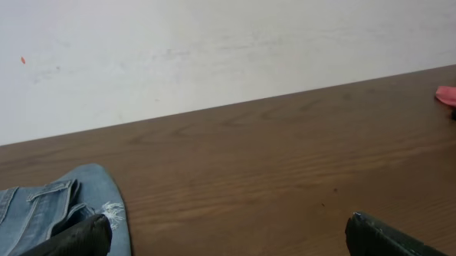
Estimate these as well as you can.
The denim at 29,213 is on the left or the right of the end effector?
left
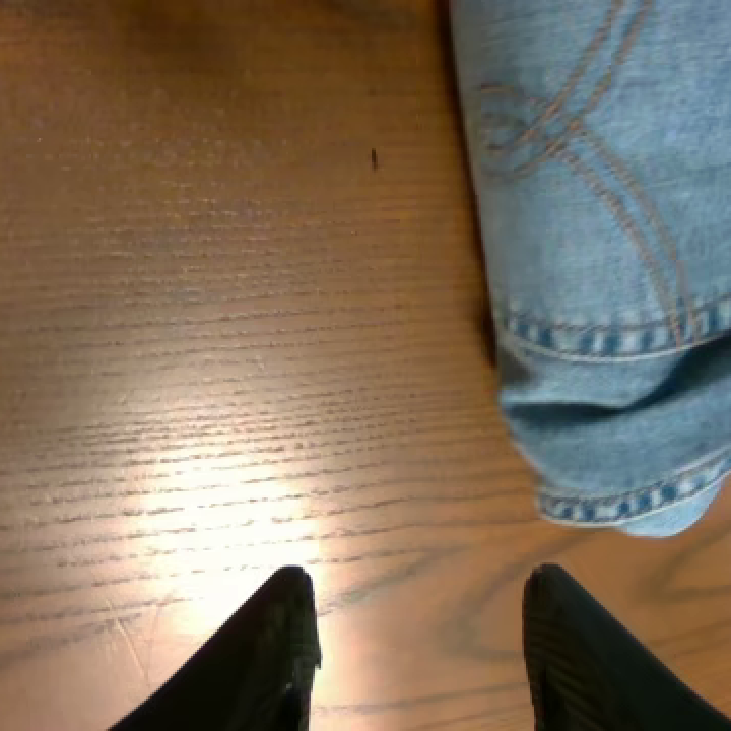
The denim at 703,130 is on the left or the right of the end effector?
right
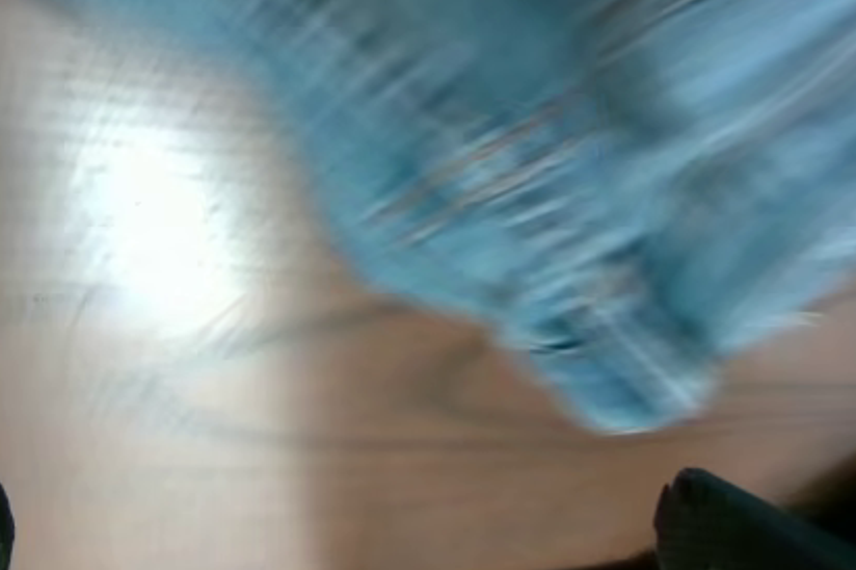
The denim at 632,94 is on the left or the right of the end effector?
right
